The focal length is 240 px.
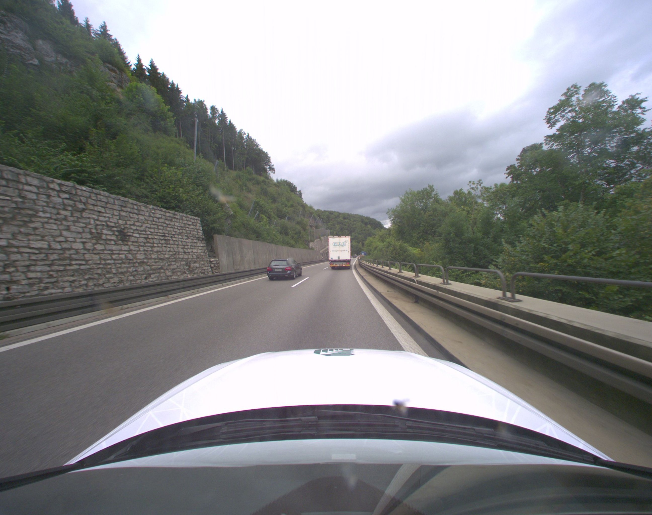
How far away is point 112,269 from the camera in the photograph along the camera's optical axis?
8.31m

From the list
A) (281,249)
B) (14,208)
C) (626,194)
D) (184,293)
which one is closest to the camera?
(14,208)

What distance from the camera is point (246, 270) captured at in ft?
59.3

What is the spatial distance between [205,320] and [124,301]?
411cm

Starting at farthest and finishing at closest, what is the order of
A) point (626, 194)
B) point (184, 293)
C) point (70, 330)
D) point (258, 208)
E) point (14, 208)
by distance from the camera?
point (258, 208) > point (626, 194) > point (184, 293) > point (14, 208) > point (70, 330)

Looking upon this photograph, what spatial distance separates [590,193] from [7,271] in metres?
28.9

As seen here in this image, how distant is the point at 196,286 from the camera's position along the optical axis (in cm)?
1219

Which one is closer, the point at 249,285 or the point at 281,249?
the point at 249,285

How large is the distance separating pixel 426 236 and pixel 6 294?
178ft

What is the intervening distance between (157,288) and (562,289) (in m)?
14.5

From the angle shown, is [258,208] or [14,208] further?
[258,208]

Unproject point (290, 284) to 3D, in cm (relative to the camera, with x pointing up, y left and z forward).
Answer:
(-162, 230, 1409)

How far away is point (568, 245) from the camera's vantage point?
846 centimetres

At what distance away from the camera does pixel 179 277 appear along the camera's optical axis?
11559mm

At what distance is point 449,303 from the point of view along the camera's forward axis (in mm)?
4709

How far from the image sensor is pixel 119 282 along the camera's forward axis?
8.49 meters

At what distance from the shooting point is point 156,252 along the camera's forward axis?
1042 centimetres

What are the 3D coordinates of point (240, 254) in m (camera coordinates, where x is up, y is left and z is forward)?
(0.10, 6.96, 18.80)

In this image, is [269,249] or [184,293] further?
[269,249]

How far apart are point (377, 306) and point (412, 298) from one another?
110 cm

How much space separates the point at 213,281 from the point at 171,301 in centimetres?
456

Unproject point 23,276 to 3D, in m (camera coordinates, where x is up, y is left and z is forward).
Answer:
(-0.49, 7.51, 5.97)

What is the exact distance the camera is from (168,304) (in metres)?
8.30
